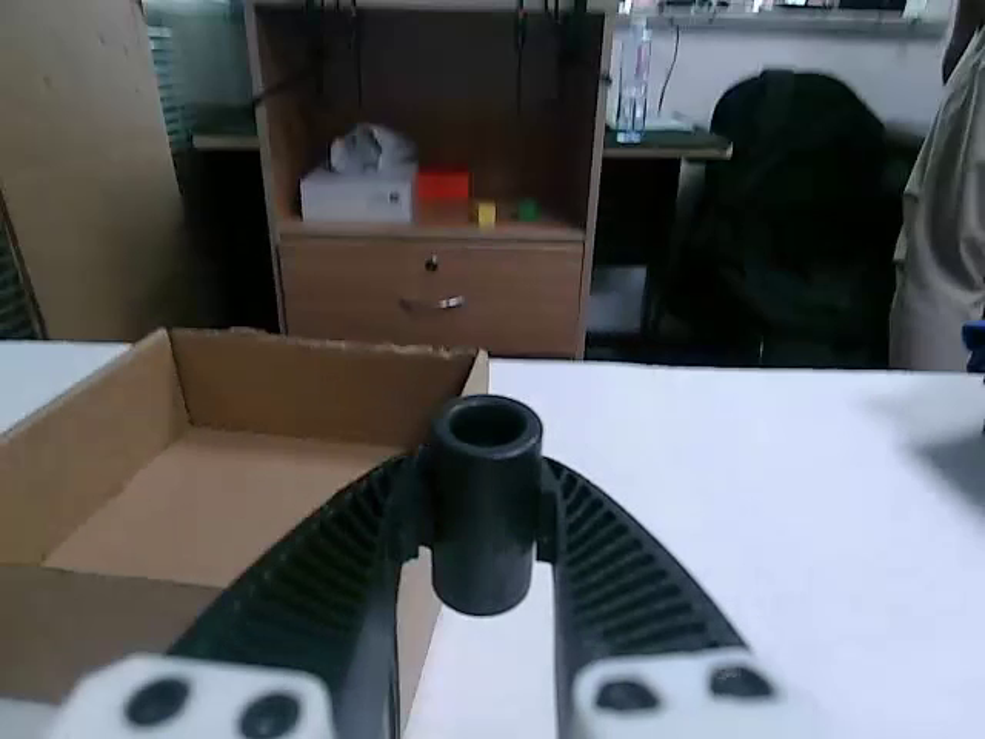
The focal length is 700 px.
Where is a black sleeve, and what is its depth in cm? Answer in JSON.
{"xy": [485, 493], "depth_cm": 11.6}
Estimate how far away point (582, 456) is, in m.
0.30
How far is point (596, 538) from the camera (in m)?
0.10
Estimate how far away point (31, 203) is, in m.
0.78
